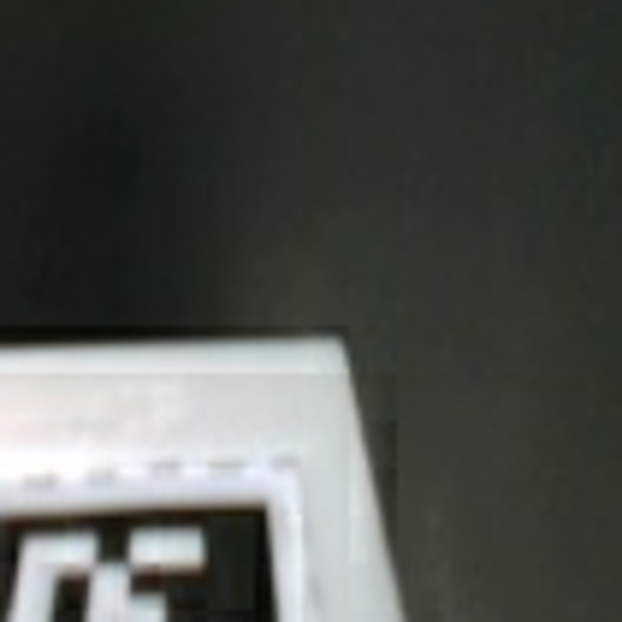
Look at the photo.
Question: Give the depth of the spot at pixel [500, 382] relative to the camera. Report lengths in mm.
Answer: 142

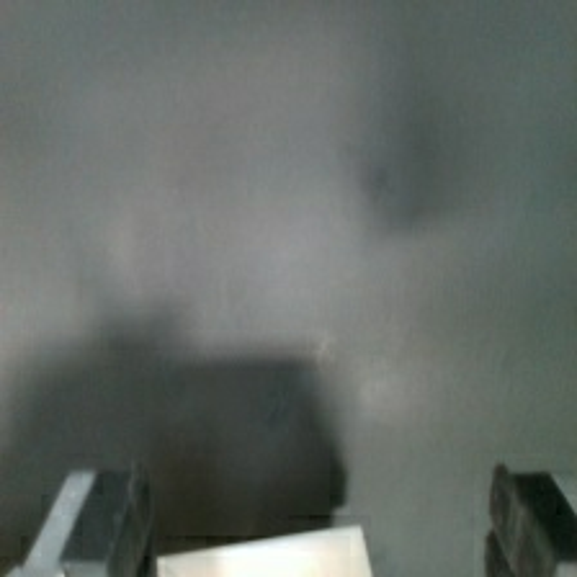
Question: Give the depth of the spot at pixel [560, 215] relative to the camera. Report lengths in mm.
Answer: 111

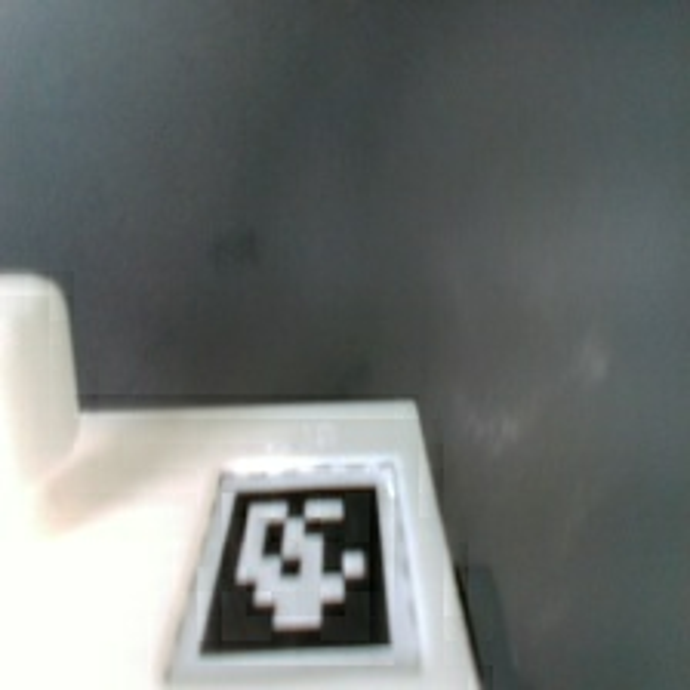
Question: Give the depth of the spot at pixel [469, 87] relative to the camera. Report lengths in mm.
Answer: 132

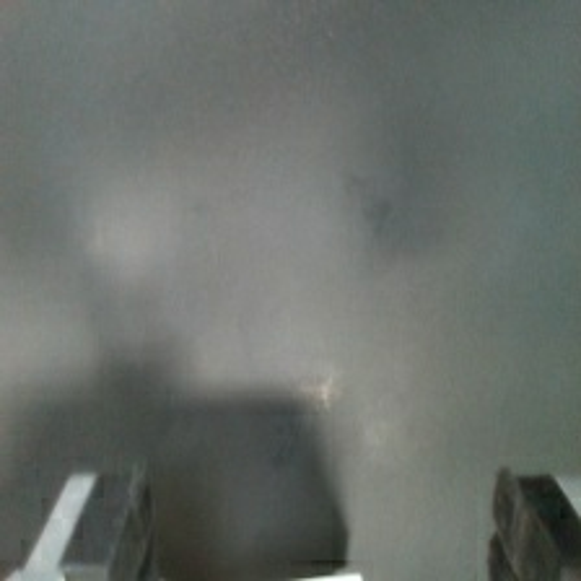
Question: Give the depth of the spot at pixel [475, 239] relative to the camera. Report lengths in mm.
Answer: 111

